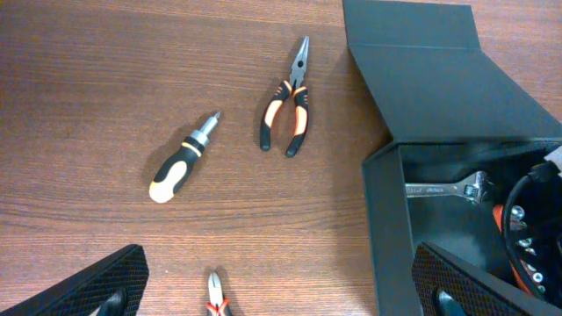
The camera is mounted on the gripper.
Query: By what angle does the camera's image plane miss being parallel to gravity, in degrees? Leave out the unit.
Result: 74
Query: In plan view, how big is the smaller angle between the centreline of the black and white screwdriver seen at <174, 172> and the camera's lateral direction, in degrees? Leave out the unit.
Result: 61
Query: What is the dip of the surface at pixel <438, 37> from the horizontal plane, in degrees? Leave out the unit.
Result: 0
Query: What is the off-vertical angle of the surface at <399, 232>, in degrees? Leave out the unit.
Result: 3
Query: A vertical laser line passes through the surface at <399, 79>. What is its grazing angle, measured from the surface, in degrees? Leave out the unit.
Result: 63
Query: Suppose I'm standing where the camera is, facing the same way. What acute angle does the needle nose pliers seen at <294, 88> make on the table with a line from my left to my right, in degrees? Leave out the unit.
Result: 73
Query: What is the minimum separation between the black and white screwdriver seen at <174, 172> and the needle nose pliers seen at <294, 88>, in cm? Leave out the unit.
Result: 4.6
